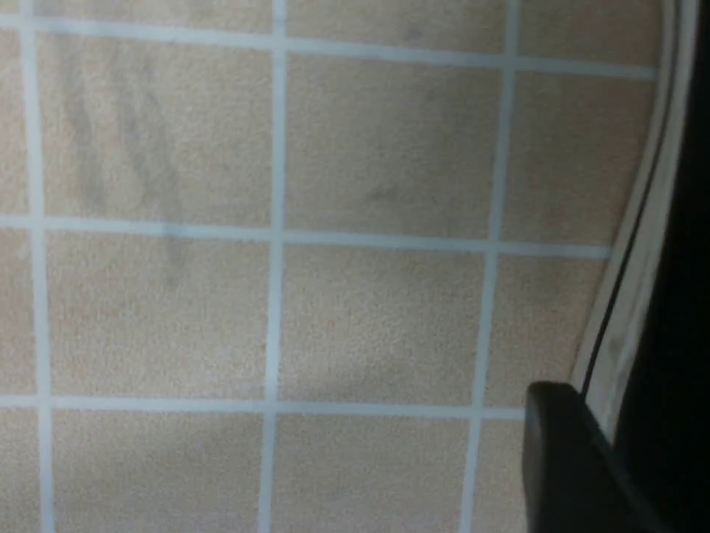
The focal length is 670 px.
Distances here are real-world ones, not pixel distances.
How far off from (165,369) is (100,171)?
0.153 ft

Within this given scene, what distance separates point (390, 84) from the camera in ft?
0.489

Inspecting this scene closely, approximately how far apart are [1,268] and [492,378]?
11.6cm

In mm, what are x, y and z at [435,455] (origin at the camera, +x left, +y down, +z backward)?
(-20, 47, -166)

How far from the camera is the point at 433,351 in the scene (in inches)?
6.34

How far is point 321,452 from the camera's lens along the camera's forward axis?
0.536ft

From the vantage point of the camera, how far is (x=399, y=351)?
160 mm

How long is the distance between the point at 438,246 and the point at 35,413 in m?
0.101

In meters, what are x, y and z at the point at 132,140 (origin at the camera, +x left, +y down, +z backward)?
(0.048, -0.027, -0.146)

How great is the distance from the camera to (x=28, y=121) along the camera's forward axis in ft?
0.470

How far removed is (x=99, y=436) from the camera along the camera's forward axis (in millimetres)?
157

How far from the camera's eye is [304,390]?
0.160 metres

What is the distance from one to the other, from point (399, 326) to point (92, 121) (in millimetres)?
82

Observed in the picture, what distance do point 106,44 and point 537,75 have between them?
0.094m

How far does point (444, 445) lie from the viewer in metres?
0.166

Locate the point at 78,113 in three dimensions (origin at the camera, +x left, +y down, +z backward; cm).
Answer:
(5.9, -3.3, -14.4)

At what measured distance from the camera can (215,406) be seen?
15.9 centimetres

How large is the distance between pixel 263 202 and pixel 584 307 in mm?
81
